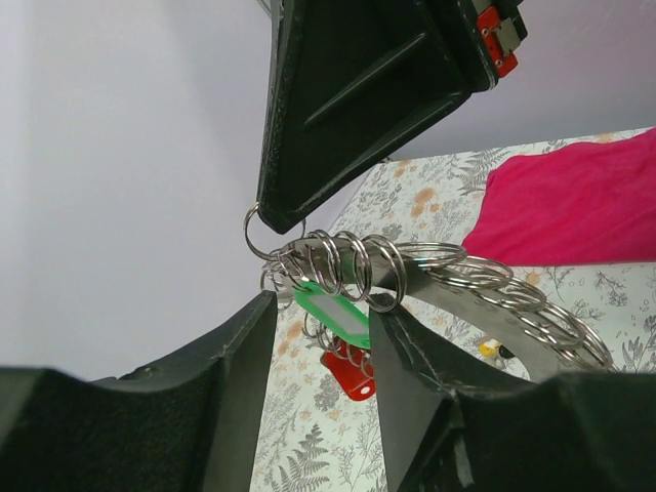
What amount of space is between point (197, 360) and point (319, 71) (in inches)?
3.71

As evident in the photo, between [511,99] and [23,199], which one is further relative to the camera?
[511,99]

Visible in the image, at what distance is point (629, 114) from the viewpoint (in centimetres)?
60.0

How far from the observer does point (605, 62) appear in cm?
56.9

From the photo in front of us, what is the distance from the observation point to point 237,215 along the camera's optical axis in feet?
2.75

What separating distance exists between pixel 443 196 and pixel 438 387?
0.73m

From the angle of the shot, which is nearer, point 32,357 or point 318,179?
point 318,179

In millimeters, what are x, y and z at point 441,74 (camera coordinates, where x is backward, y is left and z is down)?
(-127, -35, -57)

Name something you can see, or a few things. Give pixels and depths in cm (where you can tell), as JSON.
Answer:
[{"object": "red key", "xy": [349, 376]}, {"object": "chain", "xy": [482, 277]}, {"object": "crimson cloth", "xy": [574, 195], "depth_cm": 53.9}, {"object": "green key", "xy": [333, 316], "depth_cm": 15.6}, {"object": "keyring", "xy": [249, 234]}]

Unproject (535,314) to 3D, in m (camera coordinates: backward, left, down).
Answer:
(-0.117, -0.060, 0.018)

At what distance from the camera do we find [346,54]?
0.13 m

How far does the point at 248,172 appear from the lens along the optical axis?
0.84m

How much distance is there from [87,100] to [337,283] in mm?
715

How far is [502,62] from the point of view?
0.12 metres

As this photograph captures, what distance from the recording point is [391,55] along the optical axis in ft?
0.41

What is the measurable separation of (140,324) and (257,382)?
73.8 cm

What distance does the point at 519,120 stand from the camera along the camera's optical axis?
2.364ft

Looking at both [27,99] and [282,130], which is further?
[27,99]
